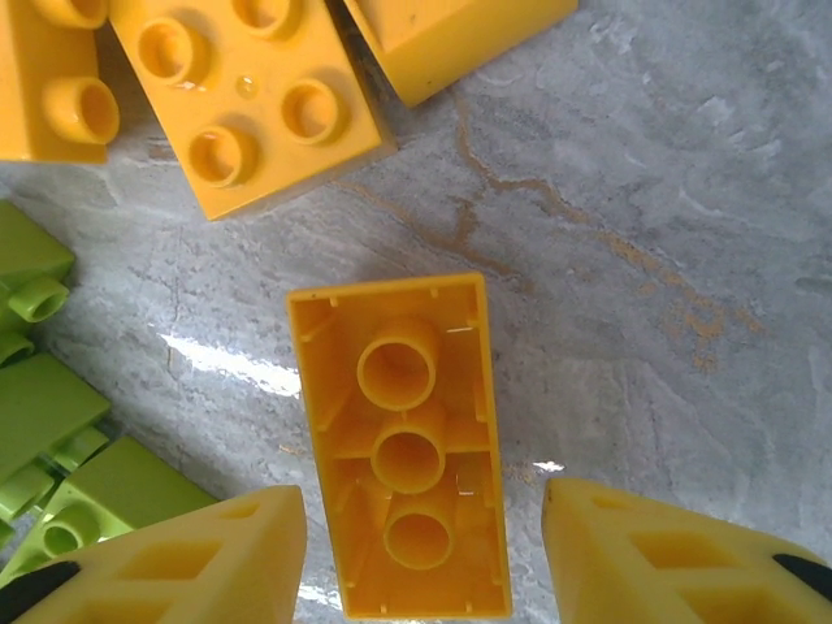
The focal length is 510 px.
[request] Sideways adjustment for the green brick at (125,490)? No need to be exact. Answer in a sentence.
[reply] Measured sideways from the fingers, the position of the green brick at (125,490) is 0.06 meters left.
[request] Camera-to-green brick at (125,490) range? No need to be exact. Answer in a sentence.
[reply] The distance from the camera to the green brick at (125,490) is 0.10 meters.
